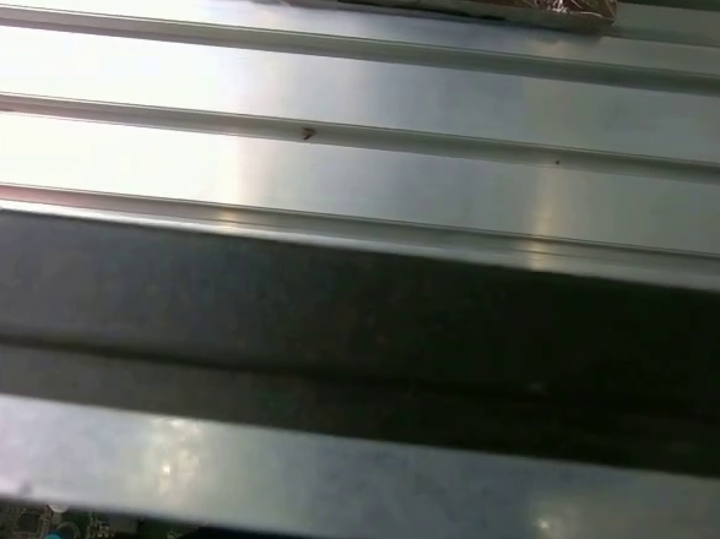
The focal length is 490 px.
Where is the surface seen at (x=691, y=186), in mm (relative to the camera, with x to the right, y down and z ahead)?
(145, -36, 213)

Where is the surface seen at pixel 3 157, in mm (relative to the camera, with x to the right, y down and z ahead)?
(-155, -49, 207)

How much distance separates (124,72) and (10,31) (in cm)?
5.5

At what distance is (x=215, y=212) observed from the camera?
213 mm

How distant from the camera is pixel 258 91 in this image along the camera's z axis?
217 mm

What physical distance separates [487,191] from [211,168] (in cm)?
12.1

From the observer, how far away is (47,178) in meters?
0.208

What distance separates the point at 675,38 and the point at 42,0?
0.935ft

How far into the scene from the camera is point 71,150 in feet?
0.690

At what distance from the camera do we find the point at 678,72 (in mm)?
220

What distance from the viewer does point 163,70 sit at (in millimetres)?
216

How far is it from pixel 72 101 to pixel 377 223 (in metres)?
0.144

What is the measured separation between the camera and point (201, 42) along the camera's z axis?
8.66 inches

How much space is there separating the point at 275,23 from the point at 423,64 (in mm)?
69

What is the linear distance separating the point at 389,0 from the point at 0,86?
0.174 meters

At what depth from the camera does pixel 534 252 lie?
21.2 cm

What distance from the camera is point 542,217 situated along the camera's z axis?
21.1cm

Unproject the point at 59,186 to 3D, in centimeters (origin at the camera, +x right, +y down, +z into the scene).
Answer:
(-13.0, -3.6, 20.8)
